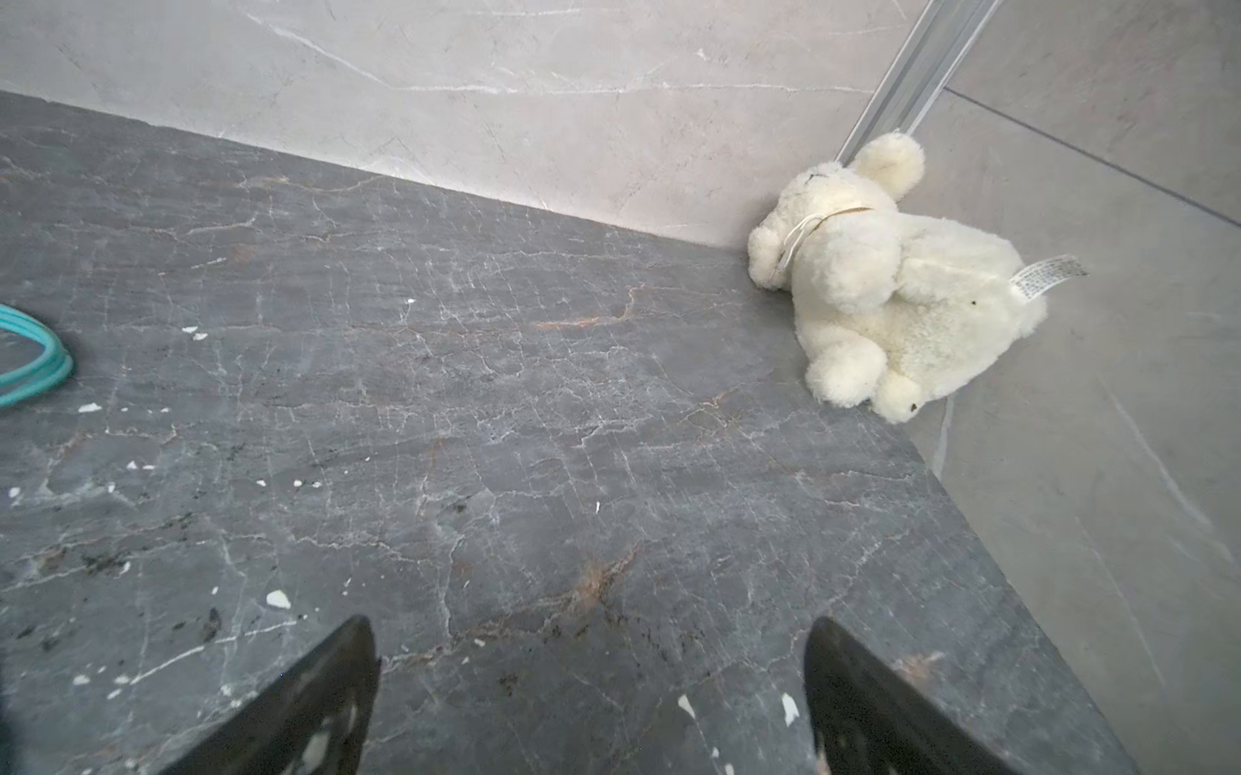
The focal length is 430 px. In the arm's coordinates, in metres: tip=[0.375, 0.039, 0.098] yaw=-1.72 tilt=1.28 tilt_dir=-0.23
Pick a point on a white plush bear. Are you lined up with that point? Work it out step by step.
White plush bear: at (911, 310)
Going straight down, the gripper lands at: (523, 726)
Gap right in the picture ≈ 0.236 m
Gap up in the picture ≈ 0.214 m
Picture right, in the arm's axes = (cos(yaw), sin(yaw)) = (cos(-1.72), sin(-1.72)) = (-0.149, -0.989)
Picture up, in the arm's axes = (-sin(yaw), cos(yaw)) = (0.989, -0.149)
Move = gap right × picture right + gap up × picture up = 0.236 × (-0.149, -0.989) + 0.214 × (0.989, -0.149) = (0.176, -0.265) m
Goal = tip + move = (0.375, 0.039) + (0.176, -0.265) = (0.551, -0.226) m
Length of the move = √(0.176² + (-0.265)²) = 0.318 m
Lined up (within 0.02 m)? 0.318 ≥ 0.02, so no
